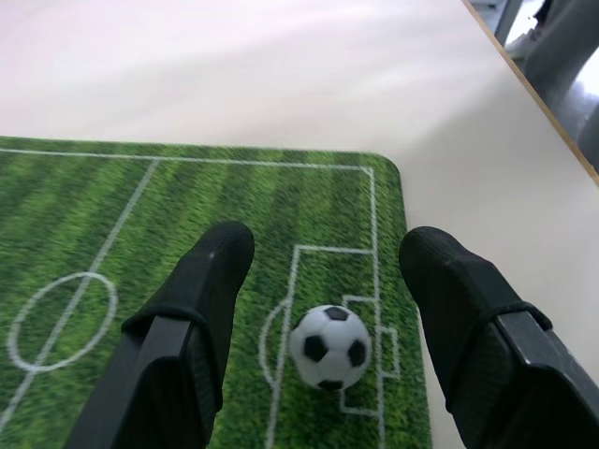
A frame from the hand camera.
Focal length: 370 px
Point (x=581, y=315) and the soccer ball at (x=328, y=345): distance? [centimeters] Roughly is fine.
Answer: 9 centimetres
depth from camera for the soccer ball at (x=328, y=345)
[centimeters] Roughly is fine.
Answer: 11 centimetres
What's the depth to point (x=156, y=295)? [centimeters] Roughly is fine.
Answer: 7 centimetres
